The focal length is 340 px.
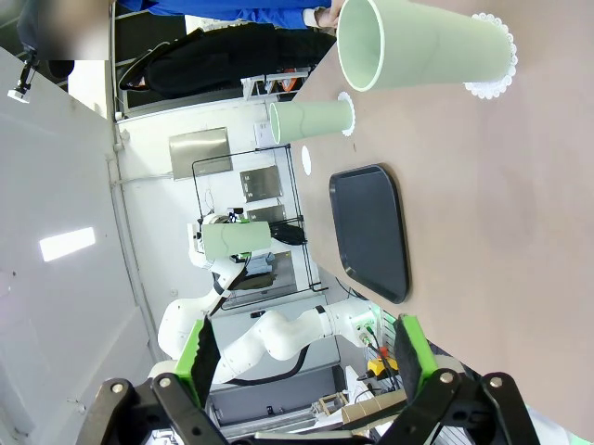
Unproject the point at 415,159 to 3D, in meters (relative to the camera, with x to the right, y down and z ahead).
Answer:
(0.172, -0.108, 0.482)

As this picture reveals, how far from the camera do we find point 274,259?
14.850ft

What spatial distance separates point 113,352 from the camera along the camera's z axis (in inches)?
114.01

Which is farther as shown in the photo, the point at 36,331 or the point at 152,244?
the point at 152,244

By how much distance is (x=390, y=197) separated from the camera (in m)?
0.567

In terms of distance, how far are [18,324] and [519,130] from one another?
8.406 feet

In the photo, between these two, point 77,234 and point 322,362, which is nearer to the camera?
point 77,234

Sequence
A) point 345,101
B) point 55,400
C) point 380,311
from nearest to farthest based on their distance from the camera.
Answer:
point 345,101 → point 380,311 → point 55,400

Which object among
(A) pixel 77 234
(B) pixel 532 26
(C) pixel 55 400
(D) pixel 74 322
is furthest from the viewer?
(A) pixel 77 234

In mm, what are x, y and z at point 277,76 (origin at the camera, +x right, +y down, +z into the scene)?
(-225, -1502, 3022)

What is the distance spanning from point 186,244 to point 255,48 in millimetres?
2878

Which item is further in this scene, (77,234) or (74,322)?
(77,234)

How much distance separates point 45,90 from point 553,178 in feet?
11.380

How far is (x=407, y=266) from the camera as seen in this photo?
0.571m

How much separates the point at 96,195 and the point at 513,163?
3.927m

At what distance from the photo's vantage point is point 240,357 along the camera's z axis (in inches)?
40.90

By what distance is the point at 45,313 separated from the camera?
195.6 centimetres

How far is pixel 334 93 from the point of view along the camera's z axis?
2.383 feet

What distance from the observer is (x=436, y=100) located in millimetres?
393

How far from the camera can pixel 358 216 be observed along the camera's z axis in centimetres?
73.4

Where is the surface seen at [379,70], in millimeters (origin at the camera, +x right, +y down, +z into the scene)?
(58, -121, 229)

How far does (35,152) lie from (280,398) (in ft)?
15.687

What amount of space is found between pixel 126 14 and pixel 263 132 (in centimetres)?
275.2
